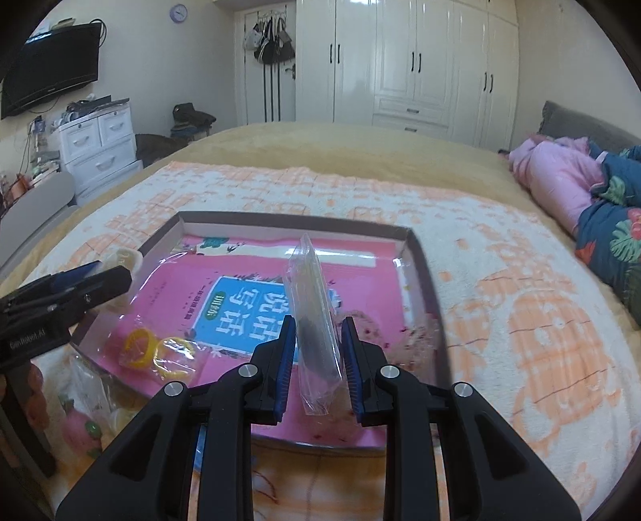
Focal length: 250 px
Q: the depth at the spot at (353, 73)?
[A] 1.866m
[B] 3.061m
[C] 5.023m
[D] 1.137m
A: A
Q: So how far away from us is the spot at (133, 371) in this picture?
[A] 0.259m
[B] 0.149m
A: B
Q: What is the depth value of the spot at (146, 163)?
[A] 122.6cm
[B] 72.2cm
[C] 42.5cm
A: A
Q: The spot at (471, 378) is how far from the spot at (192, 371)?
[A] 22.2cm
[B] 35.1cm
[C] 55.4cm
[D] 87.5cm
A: A
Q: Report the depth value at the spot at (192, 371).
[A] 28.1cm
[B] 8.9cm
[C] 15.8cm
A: C
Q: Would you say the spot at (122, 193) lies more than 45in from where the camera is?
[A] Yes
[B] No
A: B
